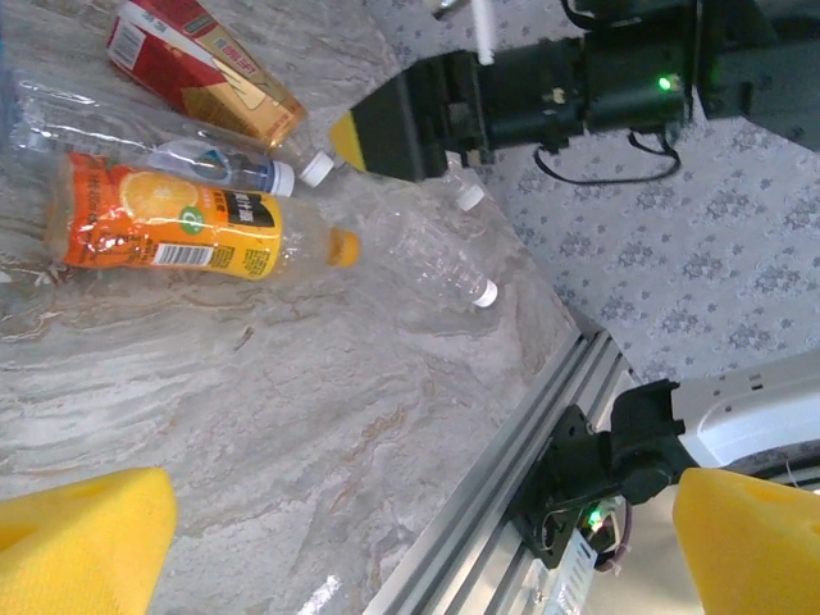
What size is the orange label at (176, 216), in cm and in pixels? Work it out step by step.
Real size ≈ 11.7 cm
Endpoints: (74, 210), (280, 224)
Apparent size = √((280 - 74)² + (224 - 210)²) = 206 px
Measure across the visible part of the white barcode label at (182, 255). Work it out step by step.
Real size ≈ 3.2 cm
Endpoints: (157, 254), (212, 257)
Apparent size = √((212 - 157)² + (257 - 254)²) = 55 px
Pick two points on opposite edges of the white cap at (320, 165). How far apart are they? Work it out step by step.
Real size ≈ 3.0 cm
Endpoints: (306, 183), (328, 156)
Apparent size = √((328 - 306)² + (183 - 156)²) = 35 px
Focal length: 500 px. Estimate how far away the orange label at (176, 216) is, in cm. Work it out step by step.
Depth = focal length · real size / apparent size = 500 · 11.7 / 206 = 28.4 cm
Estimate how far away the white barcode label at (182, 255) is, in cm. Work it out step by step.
Depth = focal length · real size / apparent size = 500 · 3.2 / 55 = 29.1 cm
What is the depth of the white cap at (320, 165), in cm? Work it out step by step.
Depth = focal length · real size / apparent size = 500 · 3.0 / 35 = 42.9 cm
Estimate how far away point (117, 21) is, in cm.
34.9
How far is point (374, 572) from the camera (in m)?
0.34
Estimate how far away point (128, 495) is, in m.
0.08
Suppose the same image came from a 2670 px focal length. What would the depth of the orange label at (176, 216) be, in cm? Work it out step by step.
Depth = focal length · real size / apparent size = 2670 · 11.7 / 206 = 151.6 cm
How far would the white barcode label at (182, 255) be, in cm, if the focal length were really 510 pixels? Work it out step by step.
Depth = focal length · real size / apparent size = 510 · 3.2 / 55 = 29.7 cm
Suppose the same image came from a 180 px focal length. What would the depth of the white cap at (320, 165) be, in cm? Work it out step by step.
Depth = focal length · real size / apparent size = 180 · 3.0 / 35 = 15.4 cm
